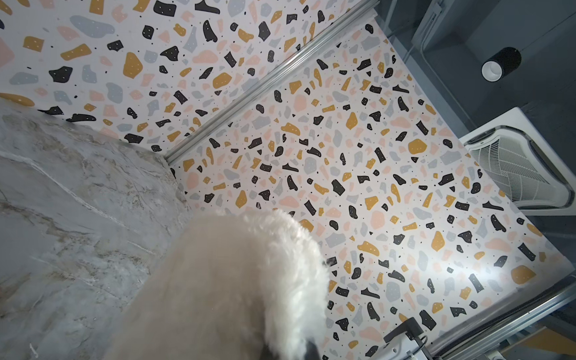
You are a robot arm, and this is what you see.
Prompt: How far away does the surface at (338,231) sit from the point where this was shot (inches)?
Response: Approx. 31.6 in

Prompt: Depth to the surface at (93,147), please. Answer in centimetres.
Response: Approx. 53.5 cm

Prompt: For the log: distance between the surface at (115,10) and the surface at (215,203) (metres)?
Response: Approx. 0.561 m

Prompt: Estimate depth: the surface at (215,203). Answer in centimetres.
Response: Approx. 84.3 cm

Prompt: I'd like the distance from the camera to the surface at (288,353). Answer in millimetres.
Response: Approx. 65 mm

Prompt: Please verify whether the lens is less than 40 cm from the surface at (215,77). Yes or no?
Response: No

